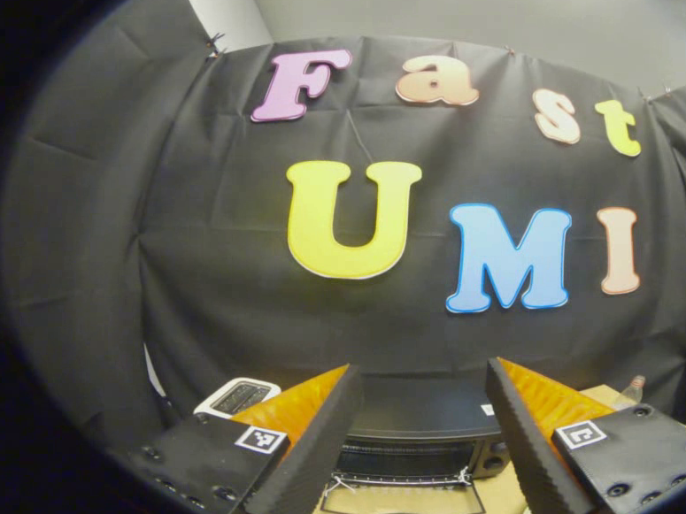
The camera sees the spot at (487, 248) at a depth of 0.638 m.
A straight line from the spot at (343, 54) to the spot at (635, 251) would be 1.251 m long.
The spot at (346, 373) is at a depth of 0.144 m.
The z-distance from the camera to the spot at (343, 54) is 0.728 m.
Comparing how far the spot at (343, 264) and the spot at (468, 405) are from the camera, the nearer is the spot at (468, 405).
The range from the camera to the spot at (393, 214) is 0.678 m.
